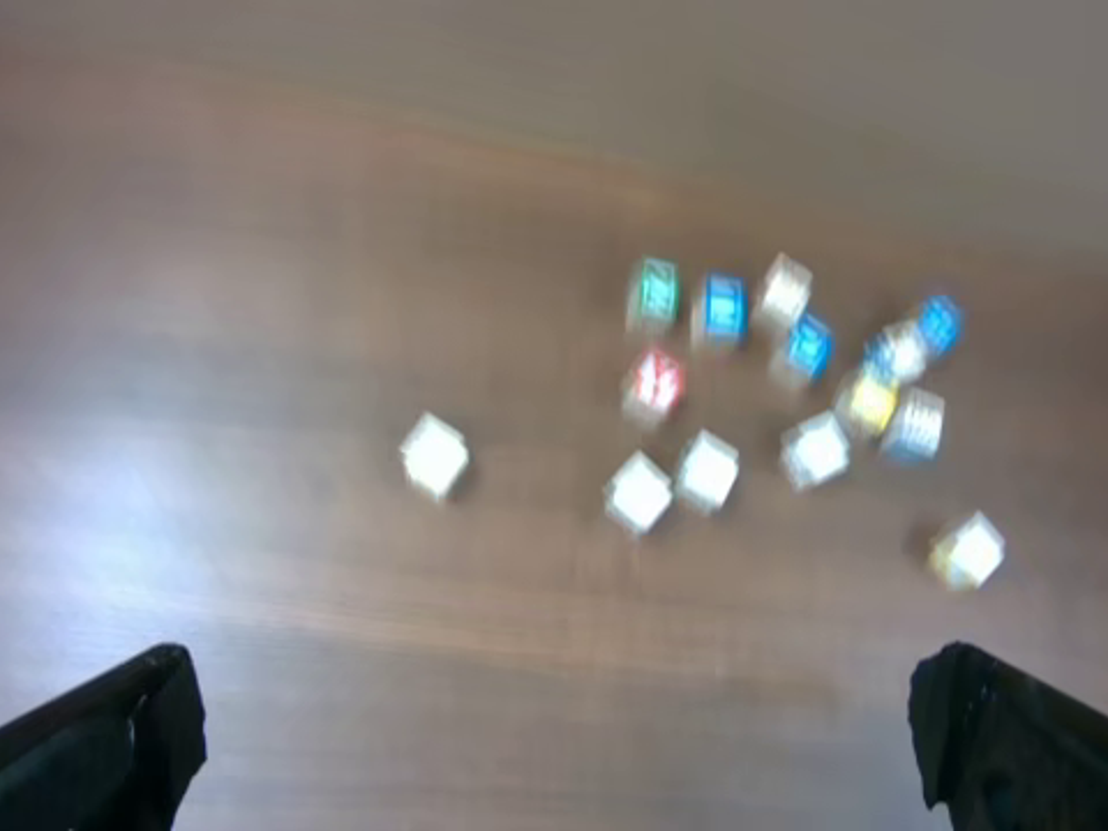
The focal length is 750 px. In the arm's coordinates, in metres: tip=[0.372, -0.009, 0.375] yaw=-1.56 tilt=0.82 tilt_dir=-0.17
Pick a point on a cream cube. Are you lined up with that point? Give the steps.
Cream cube: at (709, 460)
Where the gripper would land if lowered vertically: (450, 687)
Error right in the picture ≈ 0.161 m
Error up in the picture ≈ 0.143 m
Picture right, in the arm's axes = (cos(yaw), sin(yaw)) = (cos(-1.56), sin(-1.56)) = (0.011, -1.000)
Picture up, in the arm's axes = (-sin(yaw), cos(yaw)) = (1.000, 0.011)
Move = error right × picture right + error up × picture up = 0.161 × (0.011, -1.000) + 0.143 × (1.000, 0.011) = (0.145, -0.159) m
Target = tip + move = (0.372, -0.009) + (0.145, -0.159) = (0.517, -0.168) m
Distance to move = √(0.145² + (-0.159)²) = 0.215 m
Lined up (within 0.02 m)? 0.215 ≥ 0.02, so no
